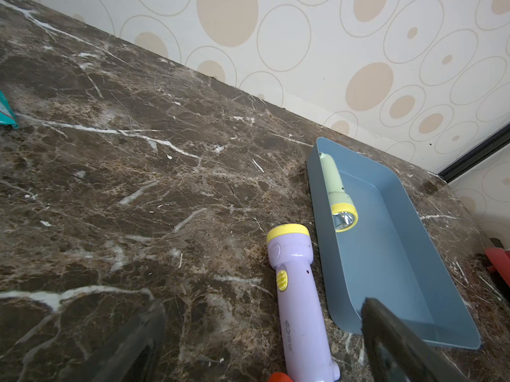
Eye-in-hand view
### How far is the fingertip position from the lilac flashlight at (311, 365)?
10.0 cm

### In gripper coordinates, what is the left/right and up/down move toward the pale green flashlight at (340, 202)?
right by 9.9 cm; down by 4.7 cm

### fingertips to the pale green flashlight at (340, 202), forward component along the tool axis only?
17.4 cm

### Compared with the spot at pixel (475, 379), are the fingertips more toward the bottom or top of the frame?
top

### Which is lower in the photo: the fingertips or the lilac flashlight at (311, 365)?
the lilac flashlight at (311, 365)

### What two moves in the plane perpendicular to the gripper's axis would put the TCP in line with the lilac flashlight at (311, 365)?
right by 3.5 cm; down by 9.0 cm

